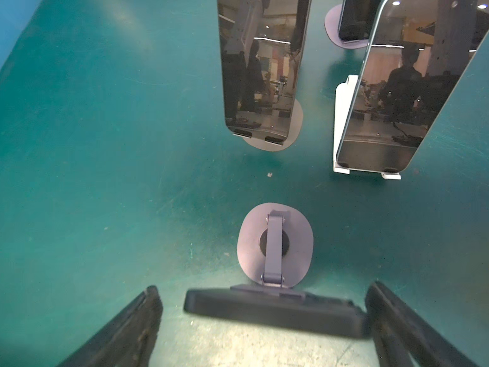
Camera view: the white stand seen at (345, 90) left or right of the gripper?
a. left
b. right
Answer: b
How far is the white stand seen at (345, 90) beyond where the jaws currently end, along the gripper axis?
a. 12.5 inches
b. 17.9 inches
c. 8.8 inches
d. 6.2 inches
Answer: c
